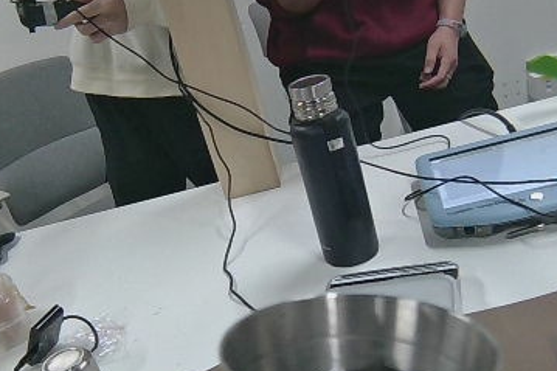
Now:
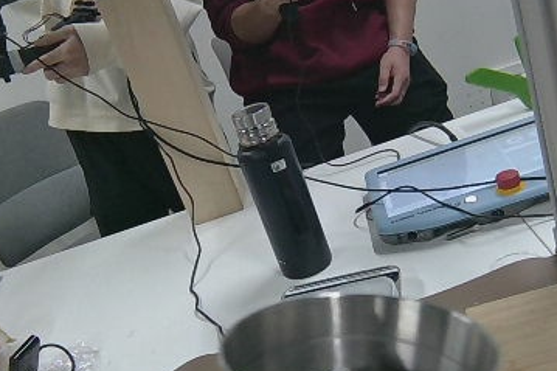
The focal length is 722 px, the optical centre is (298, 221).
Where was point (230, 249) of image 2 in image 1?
[266, 228]
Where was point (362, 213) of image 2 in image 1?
[411, 201]
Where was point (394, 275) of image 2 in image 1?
[453, 272]
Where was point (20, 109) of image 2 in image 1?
[45, 63]
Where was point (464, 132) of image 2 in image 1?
[523, 123]
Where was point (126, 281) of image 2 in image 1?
[153, 253]
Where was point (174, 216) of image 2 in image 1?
[205, 188]
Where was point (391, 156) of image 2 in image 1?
[441, 142]
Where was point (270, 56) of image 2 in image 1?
[312, 27]
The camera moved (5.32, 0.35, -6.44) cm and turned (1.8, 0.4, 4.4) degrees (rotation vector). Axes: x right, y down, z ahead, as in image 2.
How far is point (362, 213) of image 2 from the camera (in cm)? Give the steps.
Match in image 1: (411, 201)
Lens distortion: small
Without the rotation = (411, 201) rotated by (-1.8, -0.4, -4.4) degrees = (405, 215)
Parallax in x = 405 - 362 = 43 px
Pixels from centre = 405 - 298 = 107 px
Depth = (focal length · move right - pixels from centre · move ahead) / parallax = (722 · 5.32 - 107 · (-6.44)) / 43 = (3841.04 - (-689.08)) / 43 = 4530.12 / 43 = 105.4 cm
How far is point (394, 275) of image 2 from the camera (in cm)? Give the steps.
Match in image 1: (453, 272)
Lens distortion: small
Without the rotation = (453, 272) rotated by (-1.8, -0.4, -4.4) degrees = (452, 283)
Parallax in x = 452 - 394 = 58 px
Pixels from centre = 452 - 298 = 154 px
Depth = (focal length · move right - pixels from centre · move ahead) / parallax = (722 · 5.32 - 154 · (-6.44)) / 58 = (3841.04 - (-991.76)) / 58 = 4832.8 / 58 = 83.3 cm
